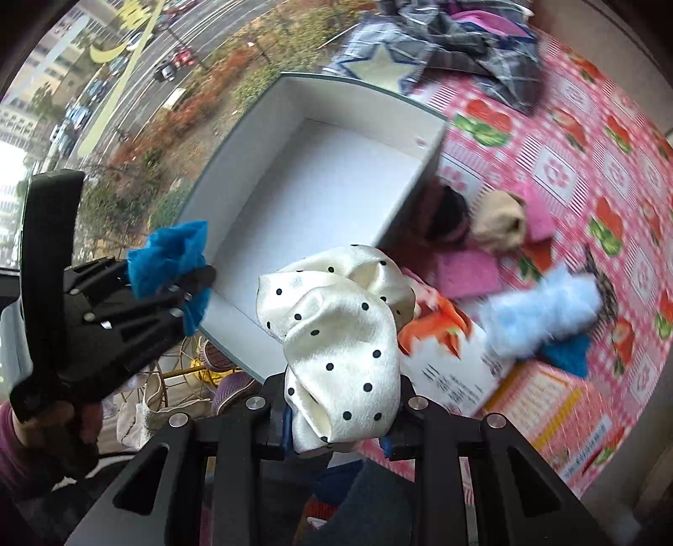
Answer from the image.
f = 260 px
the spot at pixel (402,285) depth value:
10 cm
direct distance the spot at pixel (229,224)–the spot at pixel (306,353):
26 cm
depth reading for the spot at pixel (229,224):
28 cm
